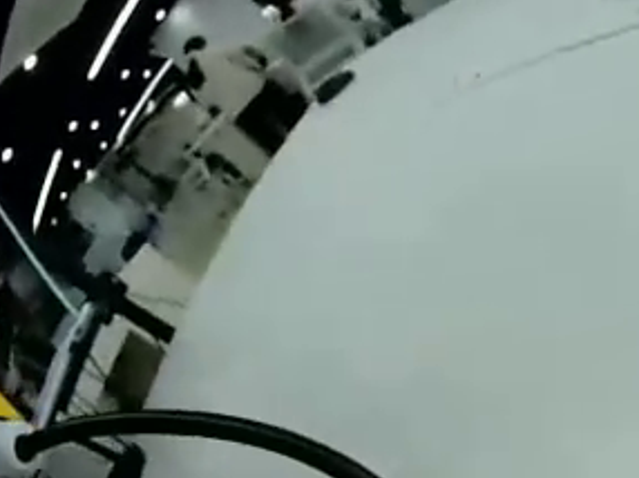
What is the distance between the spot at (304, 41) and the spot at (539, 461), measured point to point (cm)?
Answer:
308.1 centimeters.
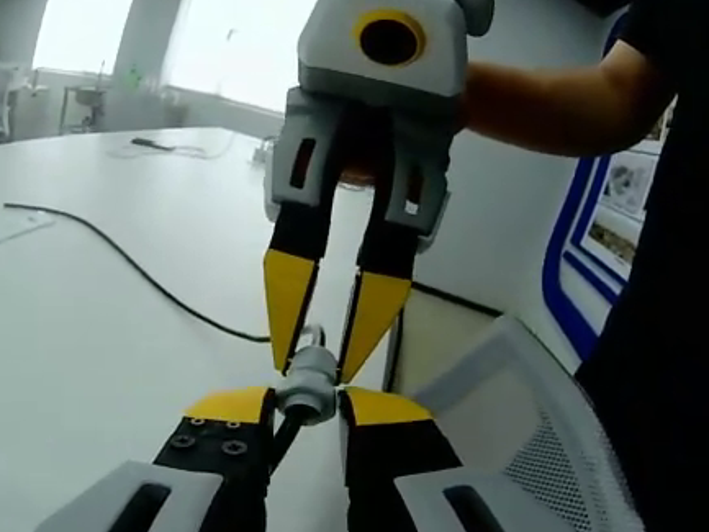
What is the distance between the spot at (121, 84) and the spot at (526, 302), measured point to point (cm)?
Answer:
393.6 centimeters.
